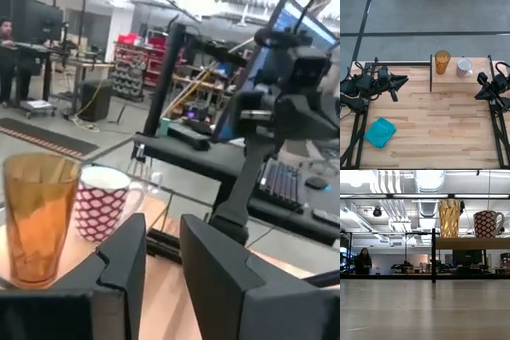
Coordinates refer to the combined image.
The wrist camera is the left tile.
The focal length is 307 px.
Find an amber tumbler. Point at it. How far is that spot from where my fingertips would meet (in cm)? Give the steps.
Where the fingertips would meet: at (164, 226), depth ~ 11.0 cm
Amber tumbler: at (37, 219), depth ~ 34.0 cm
Ahead = object depth - fingertip depth = 34.0 - 11.0 = 23.0 cm
Right of the fingertips ~ -12.0 cm
Down from the fingertips ~ 3.3 cm
Straight-line distance = sqrt(ahead**2 + right**2 + down**2) = sqrt(23.0**2 + (-12.0)**2 + 3.3**2) = 26.2 cm
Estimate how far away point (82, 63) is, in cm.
469.4
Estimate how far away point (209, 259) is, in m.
0.074
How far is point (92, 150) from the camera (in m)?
3.723
